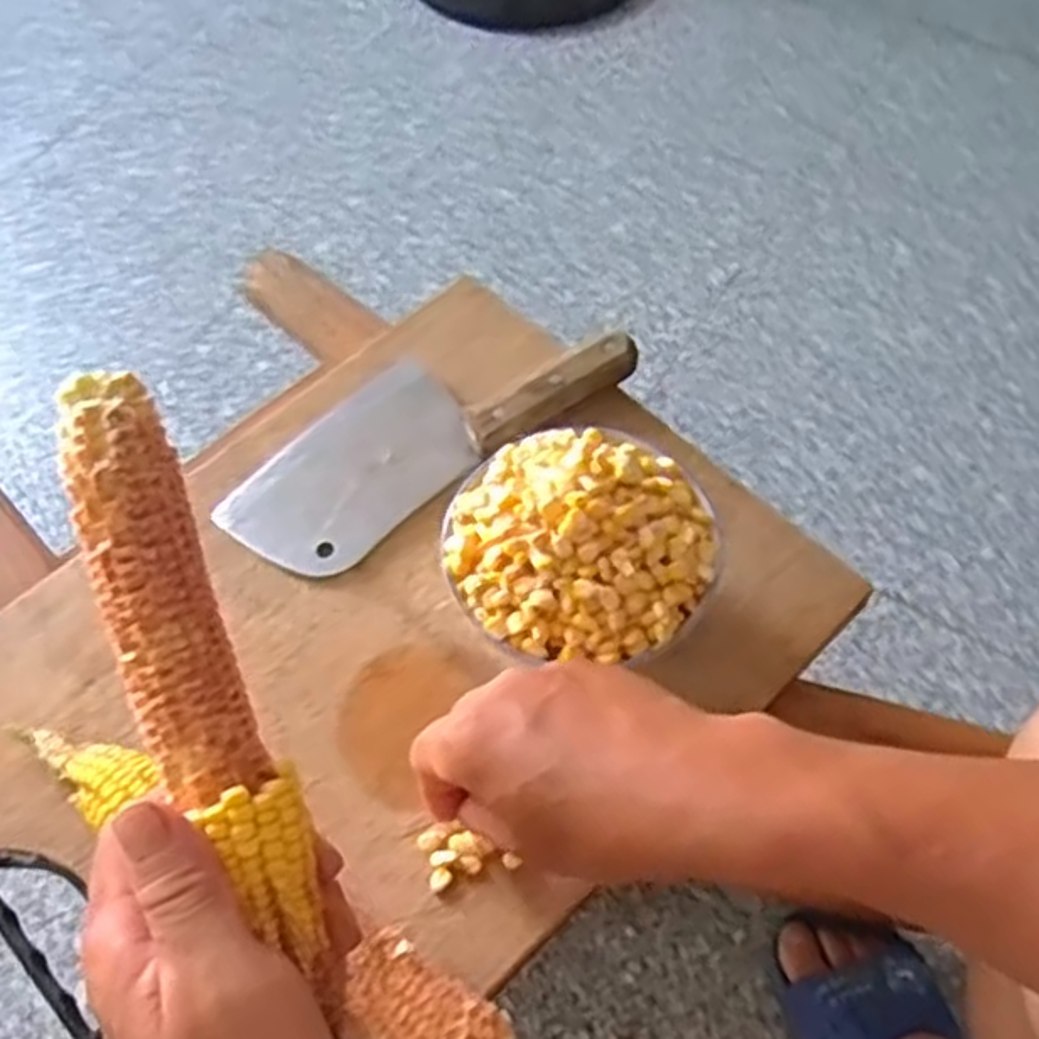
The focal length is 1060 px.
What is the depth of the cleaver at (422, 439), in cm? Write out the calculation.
Edges: (274, 565), (615, 332)
Real span: about 21.7 cm
Apparent span = sqrt((615 - 274)^2 + (565 - 332)^2) = 413 px
Distance = focal length * real span / apparent span = 1060 * 21.7 / 413 = 55.7 cm
